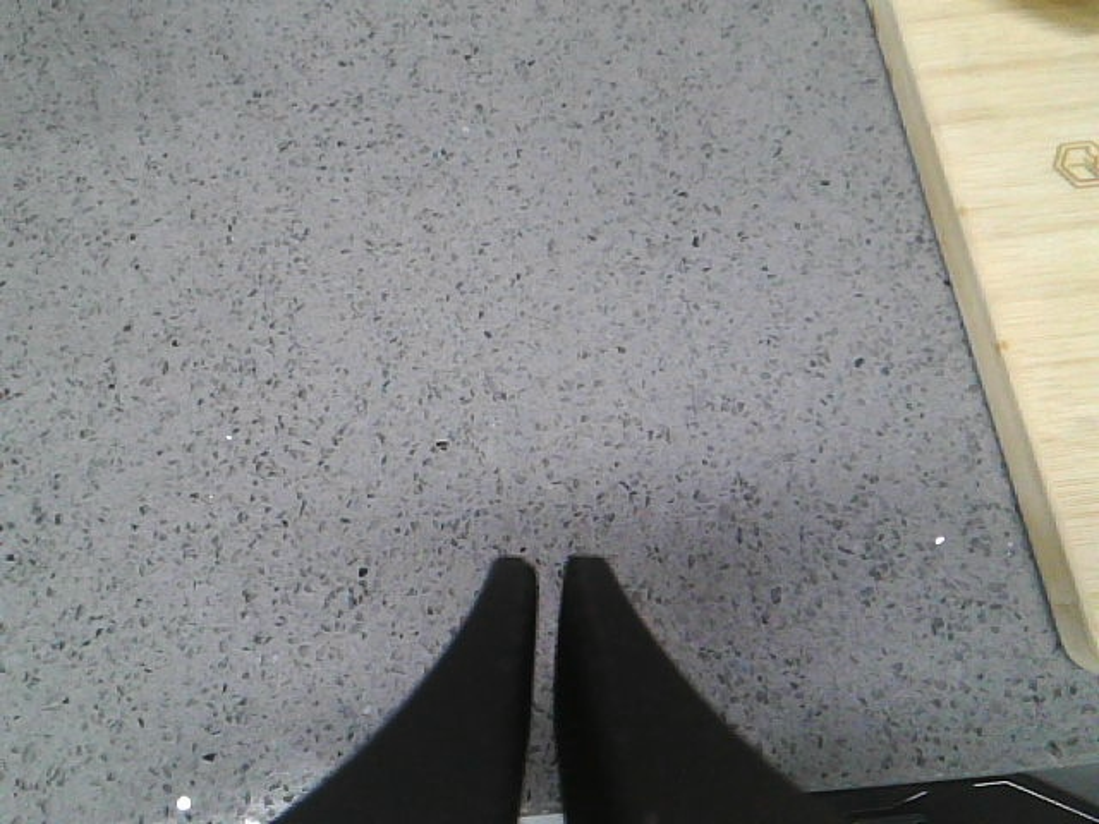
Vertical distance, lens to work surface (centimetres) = 23.8
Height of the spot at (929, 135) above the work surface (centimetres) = 1.6
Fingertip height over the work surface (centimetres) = 11.8
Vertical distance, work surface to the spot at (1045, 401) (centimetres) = 1.6
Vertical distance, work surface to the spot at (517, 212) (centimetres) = 0.0
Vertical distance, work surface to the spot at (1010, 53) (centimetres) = 1.7
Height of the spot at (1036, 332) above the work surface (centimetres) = 1.6
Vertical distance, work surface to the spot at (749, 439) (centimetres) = 0.0
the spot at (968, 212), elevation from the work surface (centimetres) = 1.7
